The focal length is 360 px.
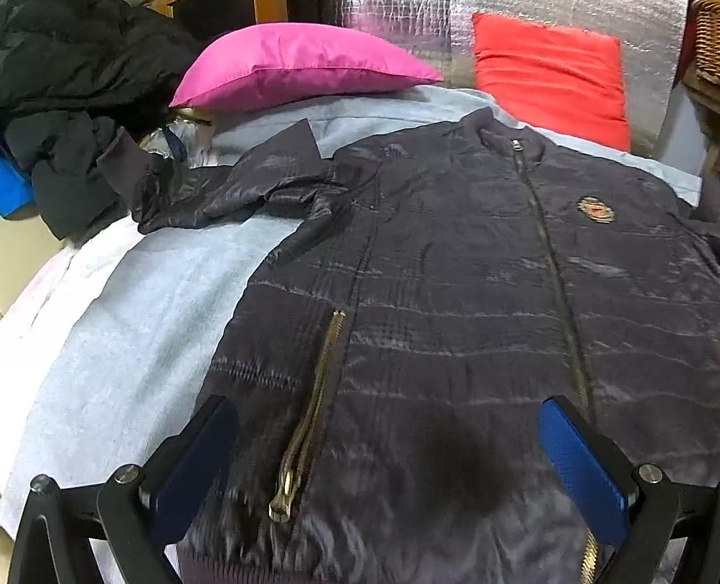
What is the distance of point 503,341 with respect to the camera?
0.228 metres

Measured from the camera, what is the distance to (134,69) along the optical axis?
39.7 centimetres

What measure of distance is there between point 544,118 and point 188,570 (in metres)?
0.933

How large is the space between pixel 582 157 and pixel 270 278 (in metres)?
0.493

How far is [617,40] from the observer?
589 mm

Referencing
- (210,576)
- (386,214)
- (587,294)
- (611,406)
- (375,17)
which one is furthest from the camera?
(375,17)

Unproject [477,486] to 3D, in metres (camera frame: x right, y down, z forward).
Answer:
(0.059, 0.101, 0.156)

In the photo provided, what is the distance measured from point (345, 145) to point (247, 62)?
0.643ft

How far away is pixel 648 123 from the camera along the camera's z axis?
72.4cm

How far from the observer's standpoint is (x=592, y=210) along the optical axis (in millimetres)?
338

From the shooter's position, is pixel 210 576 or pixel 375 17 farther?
pixel 375 17

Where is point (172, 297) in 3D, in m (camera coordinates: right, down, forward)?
(-0.184, 0.005, 0.312)

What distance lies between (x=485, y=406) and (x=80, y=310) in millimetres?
422

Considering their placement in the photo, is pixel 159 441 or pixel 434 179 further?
pixel 434 179

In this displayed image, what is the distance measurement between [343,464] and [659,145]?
4.130 ft

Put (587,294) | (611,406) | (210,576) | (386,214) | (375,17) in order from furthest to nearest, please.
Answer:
(375,17) > (386,214) > (587,294) > (611,406) > (210,576)

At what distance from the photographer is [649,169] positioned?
500 millimetres

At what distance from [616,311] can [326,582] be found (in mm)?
281

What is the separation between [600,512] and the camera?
57 millimetres

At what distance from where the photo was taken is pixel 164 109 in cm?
48.0

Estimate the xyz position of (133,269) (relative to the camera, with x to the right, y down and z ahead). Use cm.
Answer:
(-26.6, -2.6, 35.4)

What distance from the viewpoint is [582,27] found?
62.9 cm
